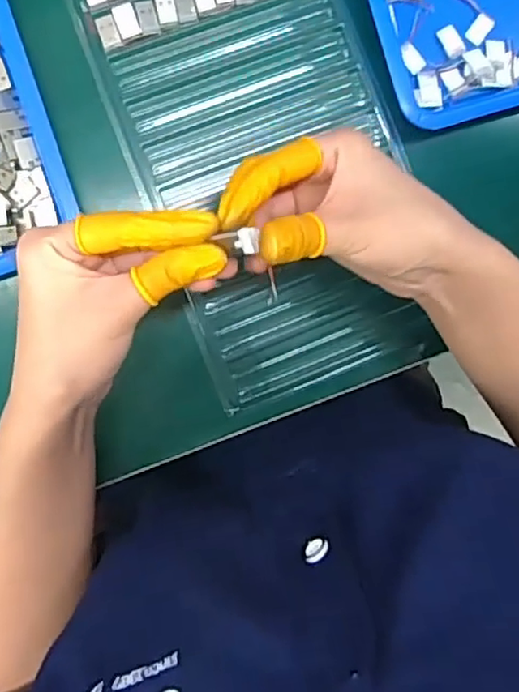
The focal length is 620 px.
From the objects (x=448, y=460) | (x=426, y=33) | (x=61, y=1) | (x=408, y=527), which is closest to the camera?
(x=408, y=527)

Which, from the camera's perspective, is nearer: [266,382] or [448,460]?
[448,460]

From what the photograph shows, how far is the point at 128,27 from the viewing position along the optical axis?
0.34 m

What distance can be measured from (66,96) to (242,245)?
0.608ft

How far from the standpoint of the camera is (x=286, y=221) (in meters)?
0.26

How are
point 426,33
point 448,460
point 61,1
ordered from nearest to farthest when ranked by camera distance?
point 448,460, point 61,1, point 426,33

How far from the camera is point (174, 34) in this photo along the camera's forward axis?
353 mm

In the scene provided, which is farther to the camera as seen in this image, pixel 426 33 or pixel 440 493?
pixel 426 33

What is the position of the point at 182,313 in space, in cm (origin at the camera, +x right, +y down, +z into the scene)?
(-4.8, -2.2, 38.0)

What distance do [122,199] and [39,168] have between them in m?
0.05

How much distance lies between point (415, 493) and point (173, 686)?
118 mm

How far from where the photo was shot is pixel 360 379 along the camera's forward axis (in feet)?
1.32

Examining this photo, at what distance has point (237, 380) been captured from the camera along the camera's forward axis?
38.9 cm

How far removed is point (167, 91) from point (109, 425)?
0.21 m

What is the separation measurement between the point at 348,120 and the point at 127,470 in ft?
0.84

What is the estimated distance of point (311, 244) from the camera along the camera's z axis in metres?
0.27

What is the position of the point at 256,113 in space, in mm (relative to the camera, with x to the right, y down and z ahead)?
(-2, -150, 379)

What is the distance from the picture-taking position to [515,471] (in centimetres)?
29.0

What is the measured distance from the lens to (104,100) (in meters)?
0.35

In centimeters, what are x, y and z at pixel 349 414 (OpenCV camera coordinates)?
(4.7, 3.4, 34.9)

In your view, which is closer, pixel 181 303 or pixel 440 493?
pixel 440 493

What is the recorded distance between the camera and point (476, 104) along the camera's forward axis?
1.241 ft

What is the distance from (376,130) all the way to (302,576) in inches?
10.39
